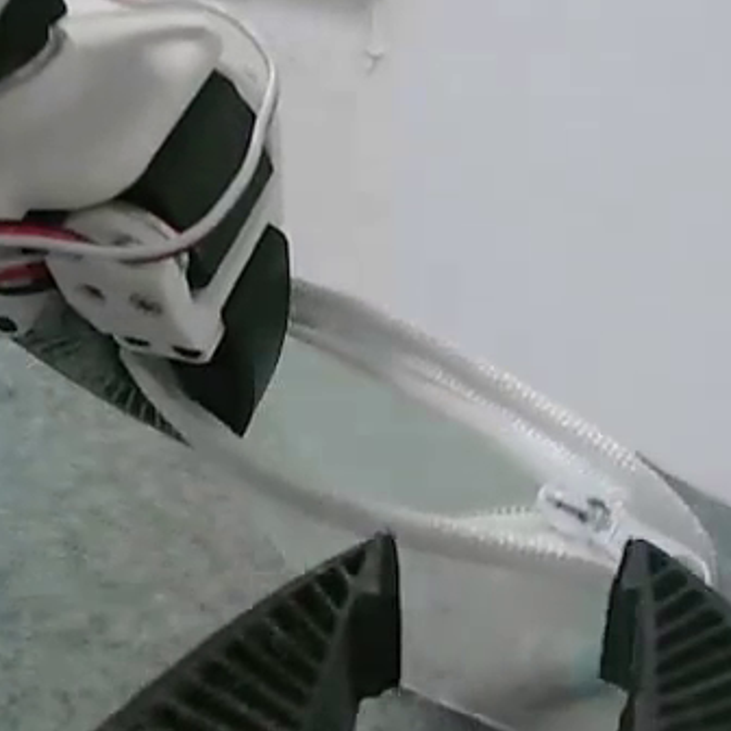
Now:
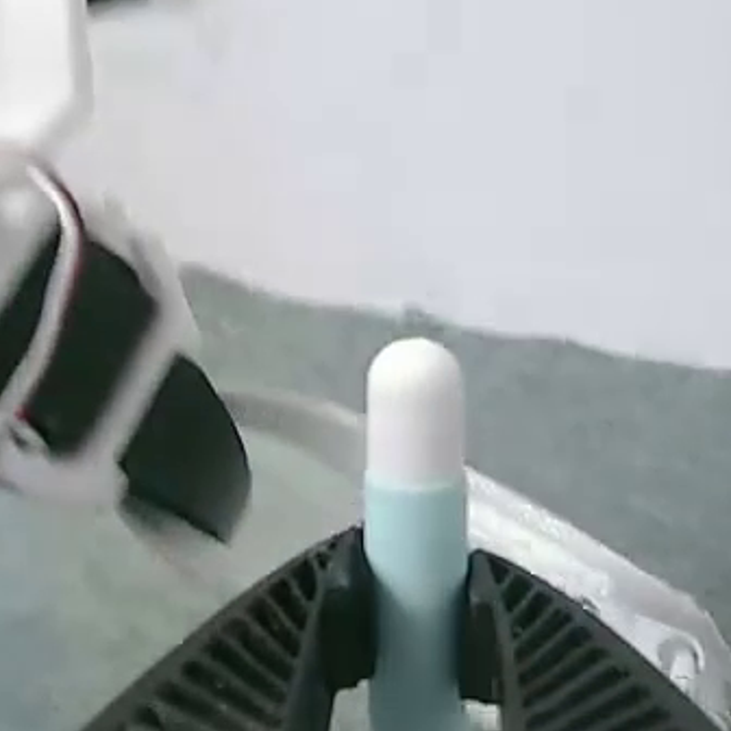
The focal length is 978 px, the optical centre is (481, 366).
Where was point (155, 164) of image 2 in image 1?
hidden
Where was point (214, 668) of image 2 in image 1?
on the gripper
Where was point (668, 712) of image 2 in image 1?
on the gripper
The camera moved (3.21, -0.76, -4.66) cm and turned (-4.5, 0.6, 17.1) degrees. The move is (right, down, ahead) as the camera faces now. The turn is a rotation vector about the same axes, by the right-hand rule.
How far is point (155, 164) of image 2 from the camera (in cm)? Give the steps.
Same point in image 1: hidden, so can't triangulate
Depth by eye ≈ 73.7 cm
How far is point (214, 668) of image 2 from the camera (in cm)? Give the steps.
Same point in image 1: it moves with the camera, so can't triangulate
Depth by eye ≈ 9.6 cm
